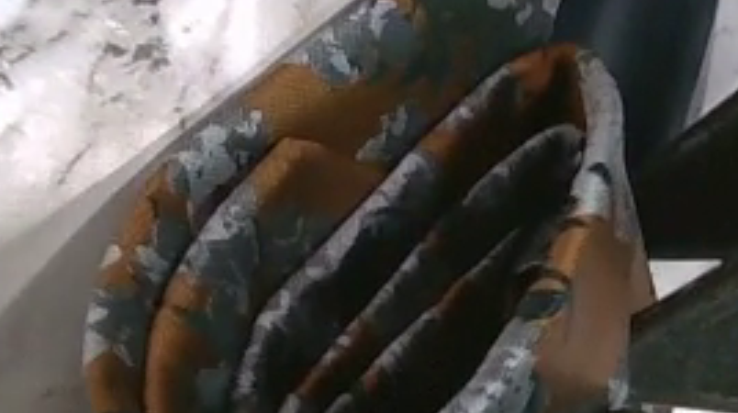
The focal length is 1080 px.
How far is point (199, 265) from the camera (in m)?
0.138
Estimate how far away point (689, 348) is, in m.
0.155
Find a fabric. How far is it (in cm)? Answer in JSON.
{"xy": [373, 290], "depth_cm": 15.3}
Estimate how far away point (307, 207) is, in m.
0.150
